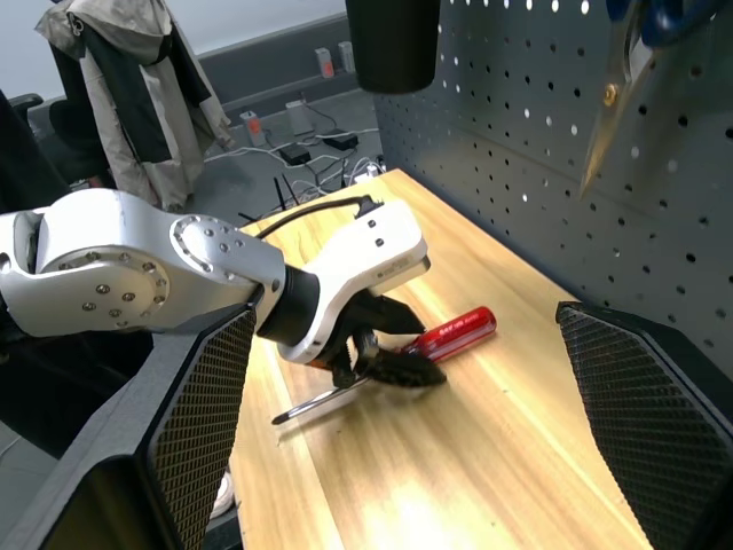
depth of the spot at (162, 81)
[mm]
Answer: The spot at (162, 81) sits about 1378 mm away.
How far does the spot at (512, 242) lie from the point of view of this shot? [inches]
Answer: Its depth is about 16.4 in.
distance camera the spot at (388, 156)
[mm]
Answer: That's 639 mm.
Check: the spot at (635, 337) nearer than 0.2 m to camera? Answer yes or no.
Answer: yes
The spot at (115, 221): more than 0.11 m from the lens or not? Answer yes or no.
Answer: yes
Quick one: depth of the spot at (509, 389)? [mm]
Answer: Maybe 307 mm.
